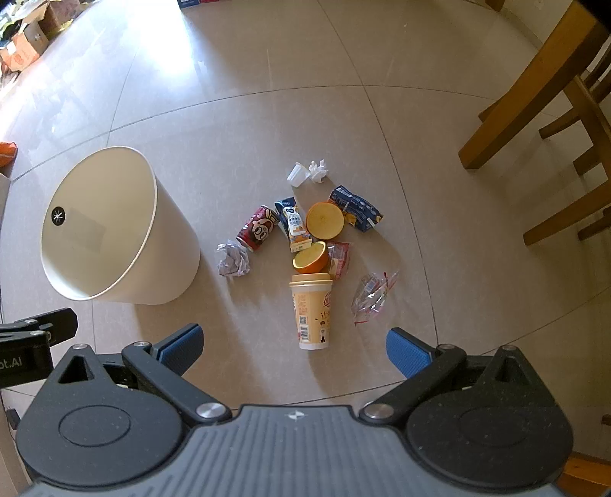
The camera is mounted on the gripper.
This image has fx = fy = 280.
How wide is the red can, so I know how far to open the claw? [mm] Use a full sentence.
The red can measures 47 mm across.
Sanity check: how long is the red can really? [mm] Use a full sentence.
The longest side of the red can is approximately 89 mm.
